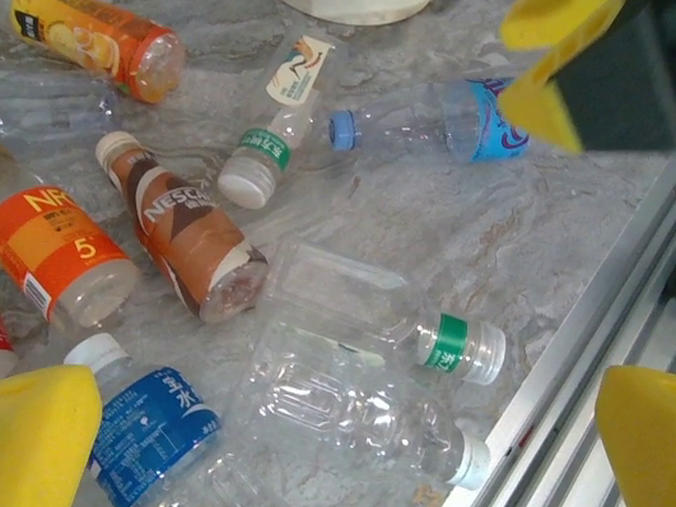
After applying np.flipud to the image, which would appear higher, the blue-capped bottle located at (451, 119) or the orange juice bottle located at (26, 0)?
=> the blue-capped bottle
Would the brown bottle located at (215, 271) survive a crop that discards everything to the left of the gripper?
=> no
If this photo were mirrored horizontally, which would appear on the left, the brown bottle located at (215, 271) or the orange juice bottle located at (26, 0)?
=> the brown bottle
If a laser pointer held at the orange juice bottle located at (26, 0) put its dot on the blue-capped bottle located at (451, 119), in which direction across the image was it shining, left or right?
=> right
